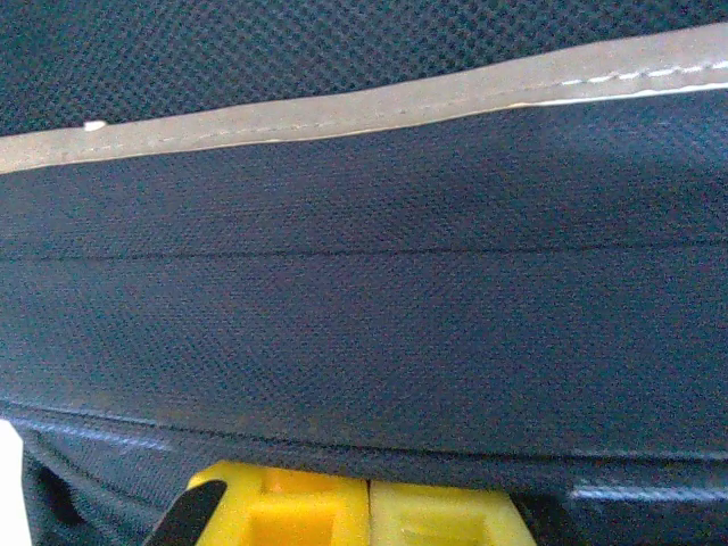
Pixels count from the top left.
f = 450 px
Checking: how far is the spot at (x=364, y=485) from my camera right now? Approx. 63 mm
What's the camera depth reading for the spot at (x=251, y=448)? Approx. 76 mm
what depth is the spot at (x=638, y=520) at Approx. 68 mm
please estimate depth for the spot at (x=400, y=484) Approx. 63 mm
Tell me the distance between the camera and the spot at (x=560, y=496). Approx. 63 mm
The spot at (x=345, y=469) is how far from the camera? Approx. 67 mm
